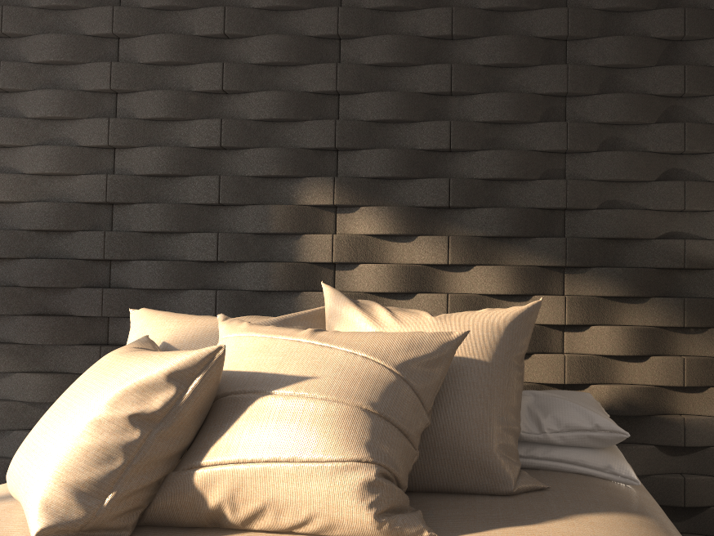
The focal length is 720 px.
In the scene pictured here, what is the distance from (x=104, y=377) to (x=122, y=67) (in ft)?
4.84

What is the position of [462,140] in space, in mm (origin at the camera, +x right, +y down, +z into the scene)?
(364, -441, 2446)

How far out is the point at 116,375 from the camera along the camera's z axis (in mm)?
1543

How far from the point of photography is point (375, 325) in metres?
1.89

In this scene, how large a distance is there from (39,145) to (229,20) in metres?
0.80

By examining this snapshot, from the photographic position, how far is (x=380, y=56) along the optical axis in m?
2.50

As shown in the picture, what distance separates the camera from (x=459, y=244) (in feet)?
7.99

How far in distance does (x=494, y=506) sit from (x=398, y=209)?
115 cm

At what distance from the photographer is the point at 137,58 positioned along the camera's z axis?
2.68 meters

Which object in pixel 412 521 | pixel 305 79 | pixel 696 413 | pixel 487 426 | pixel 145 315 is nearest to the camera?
pixel 412 521

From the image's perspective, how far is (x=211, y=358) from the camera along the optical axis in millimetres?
1505

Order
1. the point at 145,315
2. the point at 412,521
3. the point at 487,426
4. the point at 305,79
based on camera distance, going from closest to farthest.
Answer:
the point at 412,521, the point at 487,426, the point at 145,315, the point at 305,79

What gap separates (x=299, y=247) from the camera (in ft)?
8.38

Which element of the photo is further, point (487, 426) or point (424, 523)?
point (487, 426)

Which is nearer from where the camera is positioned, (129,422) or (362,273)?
(129,422)

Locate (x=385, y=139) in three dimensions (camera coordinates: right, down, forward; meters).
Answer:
(0.10, -0.45, 2.52)

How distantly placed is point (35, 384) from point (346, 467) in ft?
5.46

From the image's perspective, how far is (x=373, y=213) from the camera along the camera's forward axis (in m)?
2.49

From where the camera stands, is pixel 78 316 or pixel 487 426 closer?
pixel 487 426

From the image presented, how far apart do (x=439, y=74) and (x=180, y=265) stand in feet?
3.67

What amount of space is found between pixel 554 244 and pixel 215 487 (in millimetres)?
1406

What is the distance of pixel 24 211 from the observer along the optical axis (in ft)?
8.94

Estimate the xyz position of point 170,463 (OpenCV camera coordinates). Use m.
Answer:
(-0.37, 0.40, 1.53)
